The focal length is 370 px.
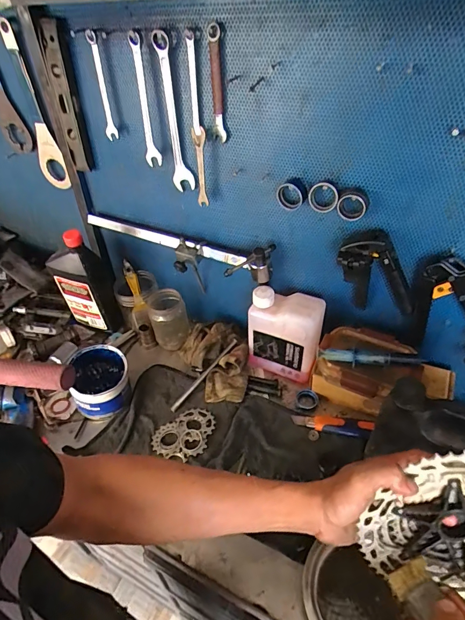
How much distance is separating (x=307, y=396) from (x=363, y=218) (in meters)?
0.33

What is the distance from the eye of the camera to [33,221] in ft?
2.95

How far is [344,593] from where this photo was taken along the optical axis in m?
0.48

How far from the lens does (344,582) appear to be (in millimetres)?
489

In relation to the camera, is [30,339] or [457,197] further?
[30,339]

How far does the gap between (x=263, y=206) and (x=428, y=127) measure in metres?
0.24

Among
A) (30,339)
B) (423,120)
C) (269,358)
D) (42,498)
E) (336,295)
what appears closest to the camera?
(42,498)

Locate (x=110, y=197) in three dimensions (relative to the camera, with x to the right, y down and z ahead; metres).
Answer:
(-0.235, -0.217, 0.717)

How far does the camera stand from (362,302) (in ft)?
1.97

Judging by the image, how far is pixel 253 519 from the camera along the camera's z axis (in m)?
0.37

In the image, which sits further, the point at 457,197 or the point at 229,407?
the point at 229,407

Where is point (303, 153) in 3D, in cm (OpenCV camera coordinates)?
(9.8, -21.6, 51.3)

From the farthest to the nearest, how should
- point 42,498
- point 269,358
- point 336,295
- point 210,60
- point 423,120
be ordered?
point 269,358 > point 336,295 > point 210,60 > point 423,120 > point 42,498

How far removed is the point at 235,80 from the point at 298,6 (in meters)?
0.11

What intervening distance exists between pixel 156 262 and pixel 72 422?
342 millimetres

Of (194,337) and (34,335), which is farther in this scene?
(34,335)

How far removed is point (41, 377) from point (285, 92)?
18.18 inches

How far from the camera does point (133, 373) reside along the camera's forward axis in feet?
2.45

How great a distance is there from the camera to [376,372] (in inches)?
21.64

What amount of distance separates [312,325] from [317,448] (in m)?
0.20

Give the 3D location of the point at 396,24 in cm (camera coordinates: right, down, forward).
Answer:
(16.8, -29.2, 38.0)

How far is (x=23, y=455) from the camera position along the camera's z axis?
301 millimetres

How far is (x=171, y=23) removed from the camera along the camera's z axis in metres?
0.48
